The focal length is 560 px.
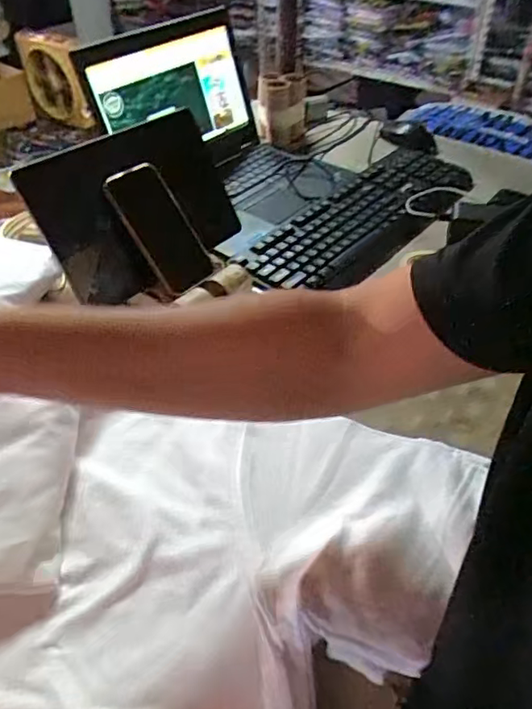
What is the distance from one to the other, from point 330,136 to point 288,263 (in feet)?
1.476

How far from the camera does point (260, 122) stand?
39.57 inches

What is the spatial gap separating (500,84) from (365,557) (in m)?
2.610

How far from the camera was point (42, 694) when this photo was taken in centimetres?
34.8

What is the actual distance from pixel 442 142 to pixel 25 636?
96.6 centimetres

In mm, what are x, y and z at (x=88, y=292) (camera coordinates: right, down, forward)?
(-194, -68, 610)

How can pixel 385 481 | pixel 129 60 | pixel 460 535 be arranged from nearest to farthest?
pixel 460 535 → pixel 385 481 → pixel 129 60

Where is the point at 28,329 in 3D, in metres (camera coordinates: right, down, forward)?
(-0.136, -0.014, 0.319)

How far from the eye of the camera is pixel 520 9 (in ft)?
7.607

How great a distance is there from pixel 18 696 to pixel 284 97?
921 mm

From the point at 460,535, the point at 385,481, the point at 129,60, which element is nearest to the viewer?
the point at 460,535

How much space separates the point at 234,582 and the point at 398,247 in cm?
50.7

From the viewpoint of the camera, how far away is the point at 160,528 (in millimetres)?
428

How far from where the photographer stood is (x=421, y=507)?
0.428m

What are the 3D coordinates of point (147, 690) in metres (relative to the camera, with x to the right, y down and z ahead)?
(-0.074, 0.210, 0.349)

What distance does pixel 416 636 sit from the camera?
13.38 inches

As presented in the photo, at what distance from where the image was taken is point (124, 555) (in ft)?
1.351

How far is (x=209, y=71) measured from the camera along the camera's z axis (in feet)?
2.868

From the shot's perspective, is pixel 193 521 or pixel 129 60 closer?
pixel 193 521

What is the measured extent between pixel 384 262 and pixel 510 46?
222.0 cm

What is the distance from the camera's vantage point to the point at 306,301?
1.200 feet

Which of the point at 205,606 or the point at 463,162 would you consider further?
the point at 463,162

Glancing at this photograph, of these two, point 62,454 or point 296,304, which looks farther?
point 62,454
